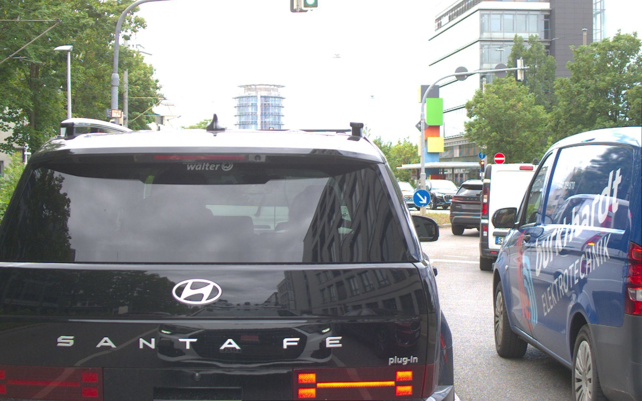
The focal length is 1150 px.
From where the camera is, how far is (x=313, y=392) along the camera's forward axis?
3.89 metres

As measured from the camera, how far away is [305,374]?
3756 millimetres

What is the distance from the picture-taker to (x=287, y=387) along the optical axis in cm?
379

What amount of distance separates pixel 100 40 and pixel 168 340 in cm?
4747

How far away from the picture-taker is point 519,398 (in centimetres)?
818

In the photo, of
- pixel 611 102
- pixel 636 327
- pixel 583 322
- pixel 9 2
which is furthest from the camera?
pixel 611 102

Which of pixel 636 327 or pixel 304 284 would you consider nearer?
pixel 304 284

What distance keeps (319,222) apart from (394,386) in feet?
2.03

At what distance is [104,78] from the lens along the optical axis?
197 feet

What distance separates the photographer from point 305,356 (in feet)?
12.5

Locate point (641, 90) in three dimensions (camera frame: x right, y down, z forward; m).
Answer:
(16.78, -5.45, 59.51)

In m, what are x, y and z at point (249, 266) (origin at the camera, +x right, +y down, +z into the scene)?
(-0.24, 0.24, 3.93)

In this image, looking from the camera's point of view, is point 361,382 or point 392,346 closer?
point 361,382

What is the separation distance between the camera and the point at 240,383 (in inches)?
150

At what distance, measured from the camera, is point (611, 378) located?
623 centimetres

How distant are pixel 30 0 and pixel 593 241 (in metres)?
37.0

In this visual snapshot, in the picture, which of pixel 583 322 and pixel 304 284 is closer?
pixel 304 284

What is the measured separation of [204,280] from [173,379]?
1.13ft

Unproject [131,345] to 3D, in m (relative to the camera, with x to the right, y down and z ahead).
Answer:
(-0.63, 0.50, 3.84)

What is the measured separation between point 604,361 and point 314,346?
3.22 meters

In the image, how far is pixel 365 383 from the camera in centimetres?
382

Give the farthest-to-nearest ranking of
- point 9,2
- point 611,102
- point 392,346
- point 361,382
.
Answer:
point 611,102 > point 9,2 > point 392,346 > point 361,382

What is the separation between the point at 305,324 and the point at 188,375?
0.42 meters
